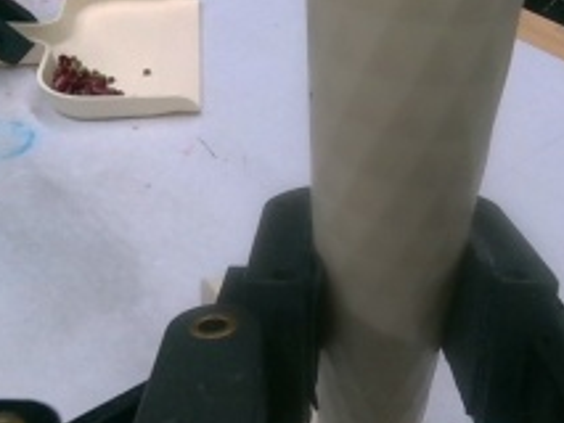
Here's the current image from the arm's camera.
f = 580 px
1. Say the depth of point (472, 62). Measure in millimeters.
~63 mm
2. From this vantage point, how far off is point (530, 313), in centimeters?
~7.3 cm
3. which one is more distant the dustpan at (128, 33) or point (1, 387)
the dustpan at (128, 33)
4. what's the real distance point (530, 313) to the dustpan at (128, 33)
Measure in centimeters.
~45.2 cm
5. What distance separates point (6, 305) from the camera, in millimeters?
~278 mm
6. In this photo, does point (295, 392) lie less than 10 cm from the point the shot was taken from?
yes
